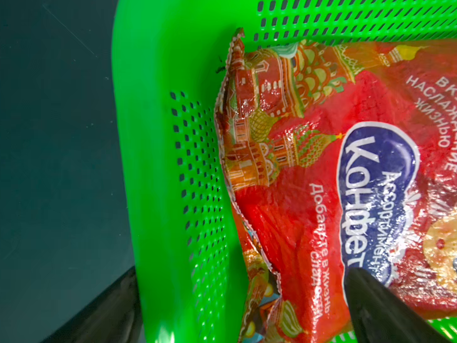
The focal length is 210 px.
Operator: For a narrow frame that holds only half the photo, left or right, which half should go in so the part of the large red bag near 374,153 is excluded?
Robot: Left
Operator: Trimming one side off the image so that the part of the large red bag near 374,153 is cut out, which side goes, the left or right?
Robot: Right
